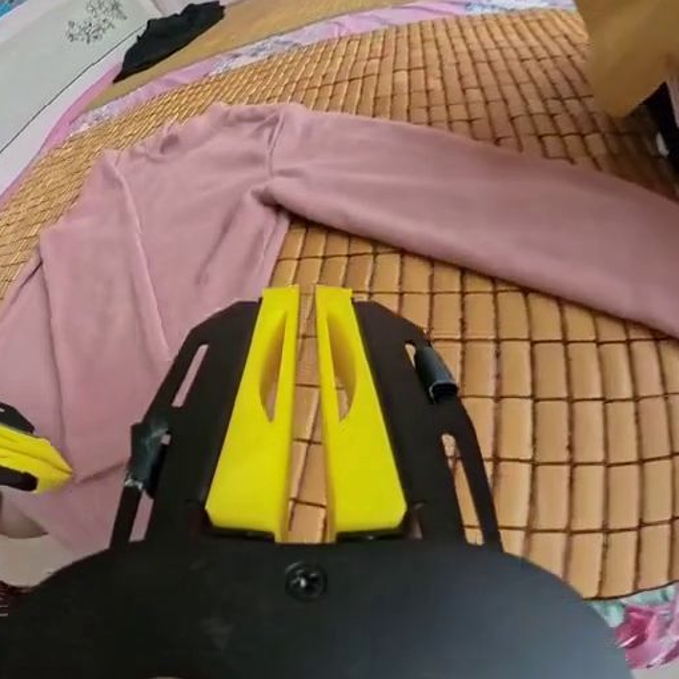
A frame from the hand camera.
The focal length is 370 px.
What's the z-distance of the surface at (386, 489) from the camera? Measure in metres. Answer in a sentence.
The depth of the surface at (386, 489) is 0.067 metres.
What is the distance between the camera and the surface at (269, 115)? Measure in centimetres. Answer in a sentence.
Measured from the camera, the surface at (269, 115) is 46.3 centimetres away.
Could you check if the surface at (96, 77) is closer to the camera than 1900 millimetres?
Yes.
